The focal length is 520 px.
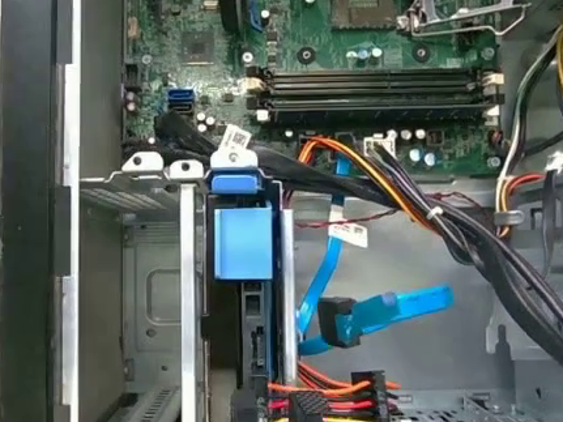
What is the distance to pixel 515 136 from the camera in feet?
1.11

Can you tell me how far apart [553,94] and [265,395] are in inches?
11.45

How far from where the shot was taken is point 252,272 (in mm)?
190

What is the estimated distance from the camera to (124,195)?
0.823 feet

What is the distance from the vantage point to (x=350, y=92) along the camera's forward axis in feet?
1.09

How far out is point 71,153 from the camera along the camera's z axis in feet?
0.59

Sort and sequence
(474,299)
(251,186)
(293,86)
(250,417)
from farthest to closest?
(474,299), (293,86), (251,186), (250,417)

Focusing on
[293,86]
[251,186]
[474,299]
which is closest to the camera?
[251,186]

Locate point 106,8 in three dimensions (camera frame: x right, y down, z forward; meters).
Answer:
(-0.099, -0.115, 0.287)

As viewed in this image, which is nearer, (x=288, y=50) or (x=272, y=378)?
(x=272, y=378)

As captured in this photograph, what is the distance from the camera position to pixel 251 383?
0.19m

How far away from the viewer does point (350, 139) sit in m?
0.31

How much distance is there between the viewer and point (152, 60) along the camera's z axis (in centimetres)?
33.6

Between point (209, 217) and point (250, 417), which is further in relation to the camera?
point (209, 217)

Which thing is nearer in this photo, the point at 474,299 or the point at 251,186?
the point at 251,186

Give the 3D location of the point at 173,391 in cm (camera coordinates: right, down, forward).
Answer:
(-6.8, 11.2, 31.7)

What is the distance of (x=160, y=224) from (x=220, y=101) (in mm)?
90

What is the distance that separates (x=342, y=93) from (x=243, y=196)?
162mm

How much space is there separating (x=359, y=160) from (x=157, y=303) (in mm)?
161

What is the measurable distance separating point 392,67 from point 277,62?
0.246ft

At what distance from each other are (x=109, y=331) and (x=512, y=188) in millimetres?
253

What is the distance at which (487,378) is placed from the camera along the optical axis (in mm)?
348

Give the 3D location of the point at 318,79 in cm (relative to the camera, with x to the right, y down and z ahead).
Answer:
(2.3, -8.4, 33.4)
